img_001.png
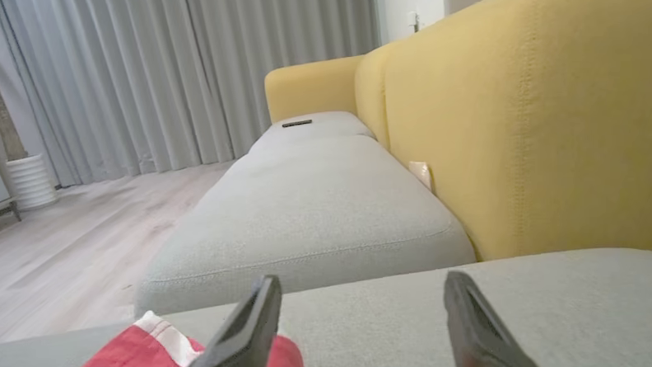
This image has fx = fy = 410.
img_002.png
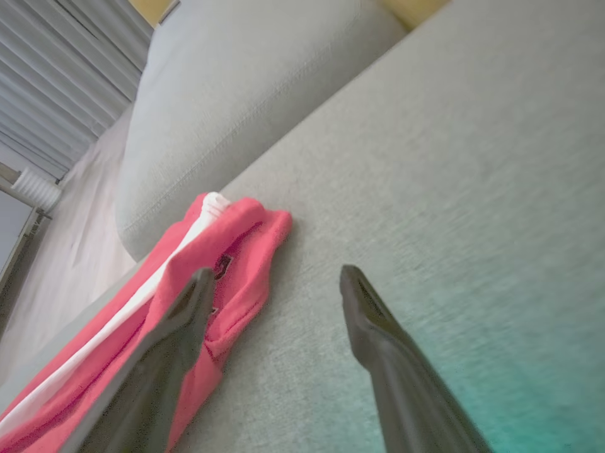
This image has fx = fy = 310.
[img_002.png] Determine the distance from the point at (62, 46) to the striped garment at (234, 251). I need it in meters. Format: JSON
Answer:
{"answer_m": 3.76}
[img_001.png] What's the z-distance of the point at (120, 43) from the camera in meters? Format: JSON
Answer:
{"answer_m": 3.62}
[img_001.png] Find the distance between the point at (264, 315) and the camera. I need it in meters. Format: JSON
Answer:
{"answer_m": 0.09}
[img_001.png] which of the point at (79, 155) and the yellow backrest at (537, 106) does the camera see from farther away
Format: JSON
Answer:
{"answer": "point at (79, 155)"}
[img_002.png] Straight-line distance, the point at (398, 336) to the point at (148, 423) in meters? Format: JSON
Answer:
{"answer_m": 0.06}
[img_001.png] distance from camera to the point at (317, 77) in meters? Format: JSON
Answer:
{"answer_m": 2.88}
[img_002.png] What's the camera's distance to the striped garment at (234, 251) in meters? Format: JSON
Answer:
{"answer_m": 0.18}
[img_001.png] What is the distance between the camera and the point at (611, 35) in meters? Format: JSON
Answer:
{"answer_m": 0.50}
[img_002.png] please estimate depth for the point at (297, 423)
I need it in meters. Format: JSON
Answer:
{"answer_m": 0.12}
